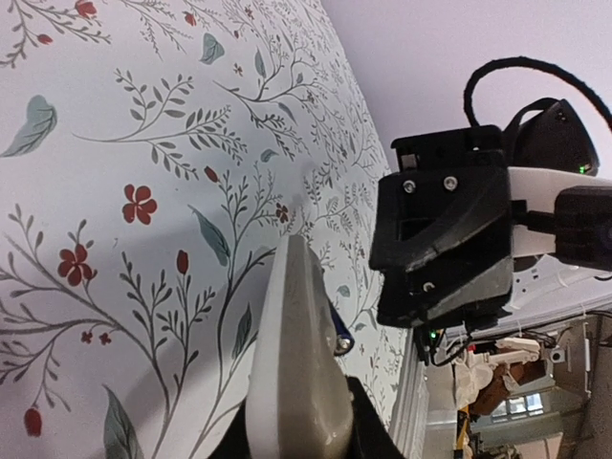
What is the depth value of the spot at column 186, row 96? I need it in millimetres. Format: JSON

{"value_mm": 151}

Which has the lower depth value, the spot at column 103, row 380 or the spot at column 414, row 24? Format: JSON

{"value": "spot at column 103, row 380"}

Depth to the spot at column 509, row 408, please. I need it in millimetres. Format: JSON

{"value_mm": 3569}

